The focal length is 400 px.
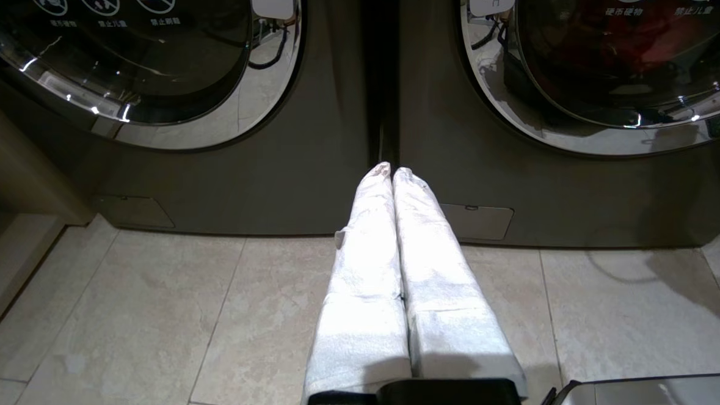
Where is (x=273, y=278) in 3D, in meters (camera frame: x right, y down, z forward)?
(-0.195, 0.173, 0.891)

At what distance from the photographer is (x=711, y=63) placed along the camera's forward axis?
0.533m

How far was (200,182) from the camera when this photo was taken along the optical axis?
2.632 feet

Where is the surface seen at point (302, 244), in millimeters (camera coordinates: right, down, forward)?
(-137, 99, 944)

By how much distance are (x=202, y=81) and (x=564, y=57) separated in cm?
53.6

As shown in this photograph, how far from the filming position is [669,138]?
60.4 centimetres

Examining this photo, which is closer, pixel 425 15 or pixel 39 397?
pixel 425 15

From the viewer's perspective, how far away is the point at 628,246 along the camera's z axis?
0.854m

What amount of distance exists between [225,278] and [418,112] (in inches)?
22.70

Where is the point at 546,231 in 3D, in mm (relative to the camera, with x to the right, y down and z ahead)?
(388, 60, 828)

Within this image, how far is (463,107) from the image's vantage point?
608 mm

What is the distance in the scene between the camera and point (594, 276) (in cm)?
83.7

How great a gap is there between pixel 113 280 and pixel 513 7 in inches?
38.29

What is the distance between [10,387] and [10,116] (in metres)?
0.534

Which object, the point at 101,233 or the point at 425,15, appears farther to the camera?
the point at 101,233

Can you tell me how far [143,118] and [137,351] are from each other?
1.565 ft

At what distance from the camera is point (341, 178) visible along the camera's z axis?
78.2 centimetres

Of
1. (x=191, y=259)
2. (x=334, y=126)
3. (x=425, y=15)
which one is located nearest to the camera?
(x=425, y=15)

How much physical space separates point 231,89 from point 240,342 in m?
0.500

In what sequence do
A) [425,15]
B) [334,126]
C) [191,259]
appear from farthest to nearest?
1. [191,259]
2. [334,126]
3. [425,15]

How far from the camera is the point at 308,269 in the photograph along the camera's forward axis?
0.901 m

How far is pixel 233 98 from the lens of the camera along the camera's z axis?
630mm

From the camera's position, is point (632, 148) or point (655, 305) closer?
point (632, 148)
